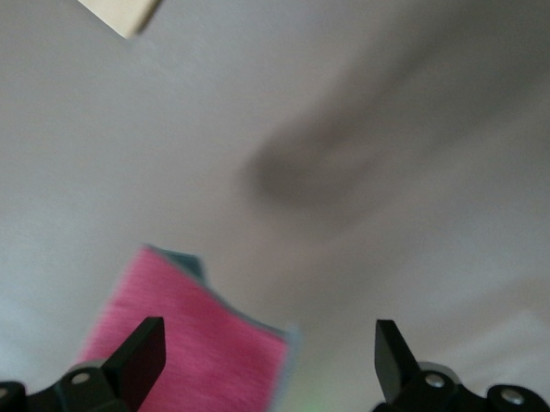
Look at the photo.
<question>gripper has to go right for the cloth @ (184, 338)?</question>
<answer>no</answer>
